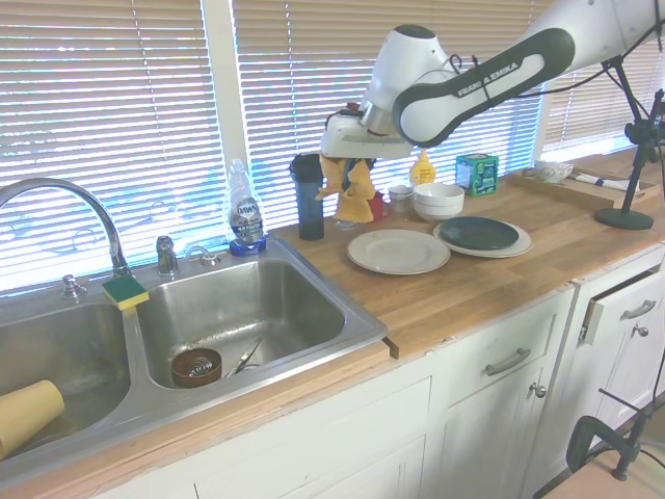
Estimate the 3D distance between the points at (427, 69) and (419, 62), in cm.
2.0
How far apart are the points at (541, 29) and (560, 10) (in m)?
0.03
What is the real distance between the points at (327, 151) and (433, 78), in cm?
24.0
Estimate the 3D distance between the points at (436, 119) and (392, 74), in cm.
13.4
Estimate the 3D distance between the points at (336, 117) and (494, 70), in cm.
29.2
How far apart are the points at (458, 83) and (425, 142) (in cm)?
9.8
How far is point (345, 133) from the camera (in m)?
0.78
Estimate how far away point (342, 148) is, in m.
0.80
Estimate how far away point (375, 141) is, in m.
0.81
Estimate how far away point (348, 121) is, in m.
0.77
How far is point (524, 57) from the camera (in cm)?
54.4
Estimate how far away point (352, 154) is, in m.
0.82
